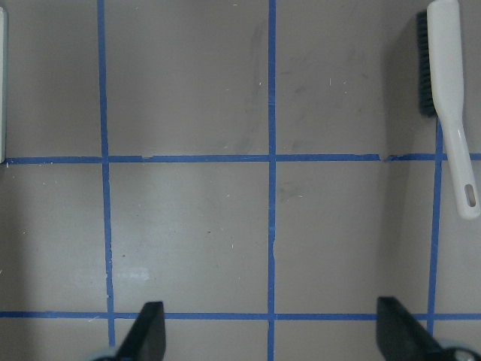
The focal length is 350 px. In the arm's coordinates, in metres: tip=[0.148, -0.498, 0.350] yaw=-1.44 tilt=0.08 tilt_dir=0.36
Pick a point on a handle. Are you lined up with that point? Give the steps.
Handle: at (455, 138)
Where the gripper would land: (257, 215)
Gap right in the image ≈ 0.247 m
Gap up in the image ≈ 0.100 m
Image right, in the arm's axes = (cos(yaw), sin(yaw)) = (cos(-1.44), sin(-1.44)) = (0.130, -0.991)
Image up, in the arm's axes = (-sin(yaw), cos(yaw)) = (0.991, 0.130)
Move = gap right × image right + gap up × image up = 0.247 × (0.130, -0.991) + 0.100 × (0.991, 0.130) = (0.131, -0.232) m
New position = tip + move = (0.148, -0.498) + (0.131, -0.232) = (0.279, -0.730) m
Length of the move = √(0.131² + (-0.232)²) = 0.266 m
Lined up (within 0.02 m)? 0.266 ≥ 0.02, so no
